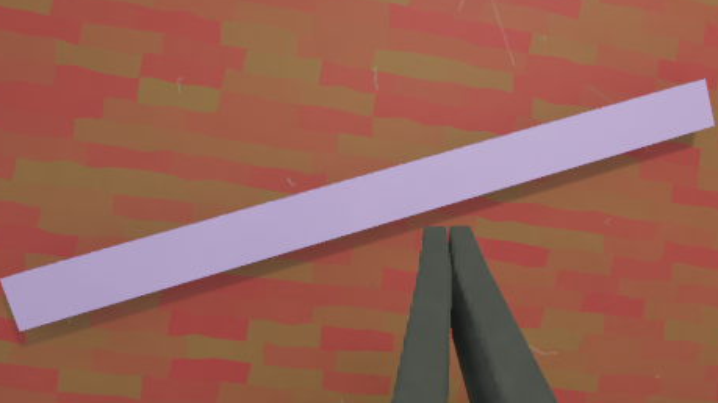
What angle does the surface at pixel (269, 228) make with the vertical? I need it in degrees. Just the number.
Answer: 90
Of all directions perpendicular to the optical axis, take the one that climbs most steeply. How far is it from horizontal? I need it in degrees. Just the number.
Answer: 5
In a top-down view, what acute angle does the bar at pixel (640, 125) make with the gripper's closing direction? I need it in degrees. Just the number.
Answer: 15
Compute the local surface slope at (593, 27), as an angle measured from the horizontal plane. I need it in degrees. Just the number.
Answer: 0
